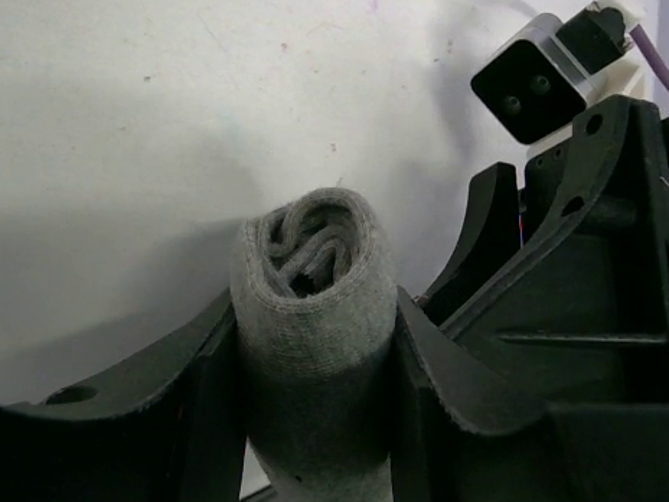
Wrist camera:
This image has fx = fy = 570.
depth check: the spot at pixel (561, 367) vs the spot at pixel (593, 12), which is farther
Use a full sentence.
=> Of the spot at pixel (561, 367) and the spot at pixel (593, 12), the camera is farther from the spot at pixel (593, 12).
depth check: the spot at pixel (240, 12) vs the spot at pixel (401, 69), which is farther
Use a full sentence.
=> Of the spot at pixel (240, 12) and the spot at pixel (401, 69), the camera is farther from the spot at pixel (401, 69).
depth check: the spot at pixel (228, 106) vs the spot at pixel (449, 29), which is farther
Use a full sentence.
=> Of the spot at pixel (228, 106) and the spot at pixel (449, 29), the camera is farther from the spot at pixel (449, 29).
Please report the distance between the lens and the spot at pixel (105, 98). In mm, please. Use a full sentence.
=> Relative to the camera, the spot at pixel (105, 98) sits at a depth of 147 millimetres.
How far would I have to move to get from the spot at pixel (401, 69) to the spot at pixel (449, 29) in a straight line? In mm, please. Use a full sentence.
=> The spot at pixel (401, 69) and the spot at pixel (449, 29) sit about 49 millimetres from each other.
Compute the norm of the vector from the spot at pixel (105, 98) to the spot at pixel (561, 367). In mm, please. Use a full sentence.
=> The estimated distance from the spot at pixel (561, 367) to the spot at pixel (105, 98) is 142 millimetres.
